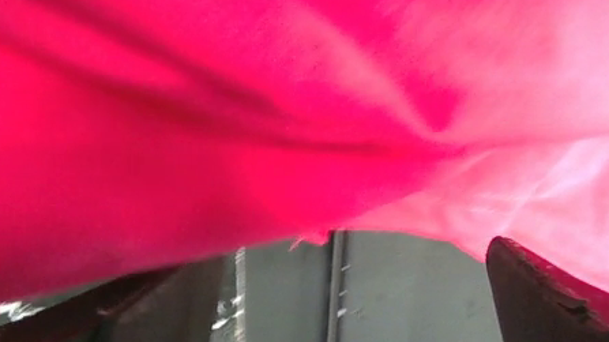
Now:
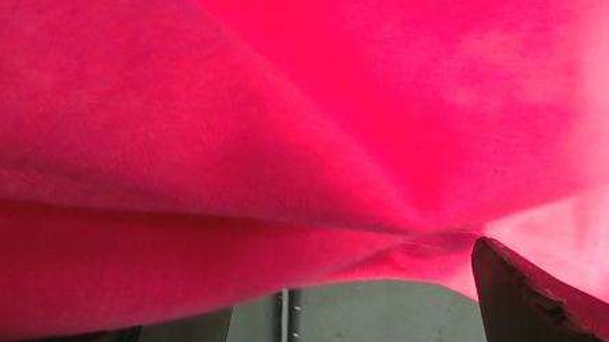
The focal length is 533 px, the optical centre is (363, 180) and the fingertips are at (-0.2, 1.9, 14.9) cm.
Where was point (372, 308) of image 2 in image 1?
[409, 275]
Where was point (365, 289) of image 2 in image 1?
[404, 257]
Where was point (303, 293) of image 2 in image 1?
[350, 254]
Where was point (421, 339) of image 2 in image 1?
[453, 308]
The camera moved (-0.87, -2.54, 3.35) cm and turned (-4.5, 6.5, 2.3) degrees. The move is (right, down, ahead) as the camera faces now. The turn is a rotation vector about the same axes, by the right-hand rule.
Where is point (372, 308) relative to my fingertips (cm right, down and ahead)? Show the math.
In image 1: (409, 275)
Lens distortion: small
With the camera's turn undone = (409, 275) rotated by (4.5, -6.5, -2.3) degrees = (351, 231)
Shift in y = 231 - 308 = -77 px
Pixels from centre = 231 - 180 = 51 px
Depth = (focal length × move down - pixels from centre × move ahead) / shift = (533 × (-2.54) - 51 × 3.35) / (-77) = (-1353.82 - 170.85) / (-77) = -1524.67 / (-77) = 19.8 cm
Right of the camera = (x - centre x) × depth / focal length = (372 - 363) × 19.8 / 533 = 0.3 cm
Down from the camera = (y - centre y) × depth / focal length = (308 - 180) × 19.8 / 533 = 4.8 cm
Offset = (right, down, depth) - fingertips = (0.3, 4.8, 19.8) - (-0.2, 1.9, 14.9) = (0.5, 2.9, 4.9) cm
Between the fingers? no
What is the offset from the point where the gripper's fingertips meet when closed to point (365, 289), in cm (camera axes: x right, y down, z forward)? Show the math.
In image 1: (404, 257)
Lens distortion: small
With the camera's turn undone = (404, 257) rotated by (4.5, -6.5, -2.3) degrees = (346, 214)
Shift in y = 214 - 289 = -75 px
Pixels from centre = 214 - 180 = 34 px
Depth = (focal length × move down - pixels from centre × move ahead) / shift = (533 × (-2.54) - 34 × 3.35) / (-75) = (-1353.82 - 113.9) / (-75) = -1467.72 / (-75) = 19.6 cm
Right of the camera = (x - centre x) × depth / focal length = (365 - 363) × 19.6 / 533 = 0.1 cm
Down from the camera = (y - centre y) × depth / focal length = (289 - 180) × 19.6 / 533 = 4.0 cm
Offset = (right, down, depth) - fingertips = (0.1, 4.0, 19.6) - (-0.2, 1.9, 14.9) = (0.3, 2.1, 4.7) cm
Between the fingers? no
